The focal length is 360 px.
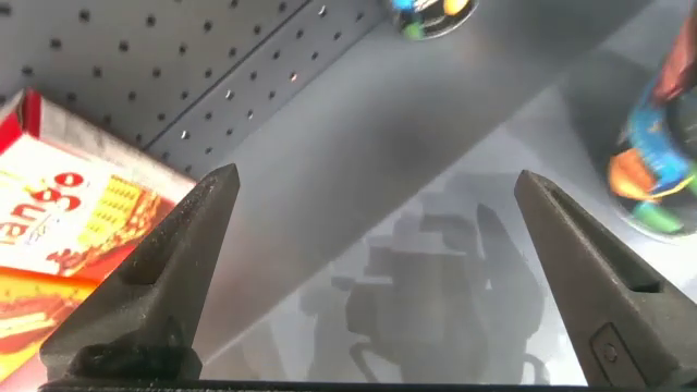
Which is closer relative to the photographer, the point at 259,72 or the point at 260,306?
the point at 260,306

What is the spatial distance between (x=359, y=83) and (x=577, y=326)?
0.243 metres

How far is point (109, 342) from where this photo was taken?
64mm

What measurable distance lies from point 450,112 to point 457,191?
60 millimetres

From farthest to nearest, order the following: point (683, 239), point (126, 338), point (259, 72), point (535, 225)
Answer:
point (259, 72)
point (683, 239)
point (535, 225)
point (126, 338)

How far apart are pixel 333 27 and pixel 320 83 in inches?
1.81

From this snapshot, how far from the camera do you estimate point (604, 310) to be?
0.083 m

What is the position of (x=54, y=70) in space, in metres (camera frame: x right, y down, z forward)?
(-0.185, -0.080, 0.224)

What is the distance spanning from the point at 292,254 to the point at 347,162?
0.078 m

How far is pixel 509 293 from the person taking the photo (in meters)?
0.189

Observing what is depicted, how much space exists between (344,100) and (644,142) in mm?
202

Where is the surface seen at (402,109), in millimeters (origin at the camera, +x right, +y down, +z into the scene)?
(41, -66, 266)

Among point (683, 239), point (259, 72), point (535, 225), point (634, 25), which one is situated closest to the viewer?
point (535, 225)

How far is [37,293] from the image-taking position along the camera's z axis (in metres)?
0.277

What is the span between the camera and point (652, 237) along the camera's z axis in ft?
0.568

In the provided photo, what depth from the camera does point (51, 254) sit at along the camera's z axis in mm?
246

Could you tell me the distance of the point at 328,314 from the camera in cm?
22.5

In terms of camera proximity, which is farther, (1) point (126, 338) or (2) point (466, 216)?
(2) point (466, 216)

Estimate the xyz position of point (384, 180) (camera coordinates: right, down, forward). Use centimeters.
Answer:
(2.6, -1.2, 24.8)

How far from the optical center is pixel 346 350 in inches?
8.30

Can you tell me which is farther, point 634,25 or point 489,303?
point 634,25

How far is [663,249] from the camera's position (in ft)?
0.557

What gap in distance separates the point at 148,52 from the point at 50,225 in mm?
132
